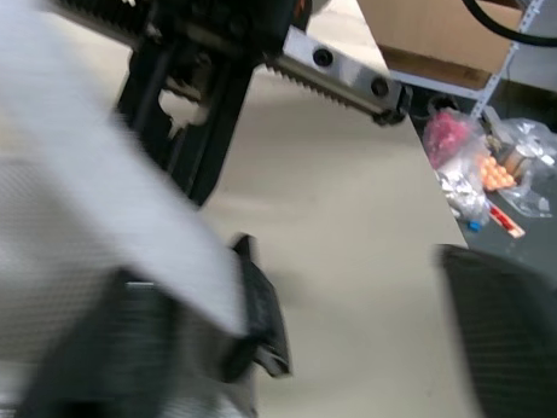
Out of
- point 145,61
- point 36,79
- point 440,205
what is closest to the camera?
point 36,79

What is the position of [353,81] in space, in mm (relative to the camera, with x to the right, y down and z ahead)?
(22, -37, 139)

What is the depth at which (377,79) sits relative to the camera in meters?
0.142

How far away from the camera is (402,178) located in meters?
0.232

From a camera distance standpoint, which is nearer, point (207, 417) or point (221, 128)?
point (207, 417)

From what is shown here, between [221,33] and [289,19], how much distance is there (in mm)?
18

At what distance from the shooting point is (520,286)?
78 millimetres

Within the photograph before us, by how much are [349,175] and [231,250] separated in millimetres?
135

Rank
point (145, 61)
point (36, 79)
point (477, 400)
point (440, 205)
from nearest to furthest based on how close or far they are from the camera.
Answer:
point (36, 79)
point (477, 400)
point (145, 61)
point (440, 205)

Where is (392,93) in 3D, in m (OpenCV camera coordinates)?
(0.034, -0.034, 0.142)

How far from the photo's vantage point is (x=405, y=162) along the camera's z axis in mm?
243

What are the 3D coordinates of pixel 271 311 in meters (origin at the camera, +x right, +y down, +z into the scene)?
(-0.001, 0.019, 0.089)

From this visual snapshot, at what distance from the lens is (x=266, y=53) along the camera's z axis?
0.125m

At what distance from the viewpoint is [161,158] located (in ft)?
0.404

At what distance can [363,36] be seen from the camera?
14.09 inches

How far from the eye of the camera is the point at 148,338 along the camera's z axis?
73 millimetres

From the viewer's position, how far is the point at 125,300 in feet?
0.245

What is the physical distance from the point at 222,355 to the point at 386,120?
0.310 ft

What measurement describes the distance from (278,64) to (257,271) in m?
0.066

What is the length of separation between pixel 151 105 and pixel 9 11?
2.49 inches

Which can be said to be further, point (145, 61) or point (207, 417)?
point (145, 61)

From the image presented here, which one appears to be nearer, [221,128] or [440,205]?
[221,128]

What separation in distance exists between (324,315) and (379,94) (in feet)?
0.240
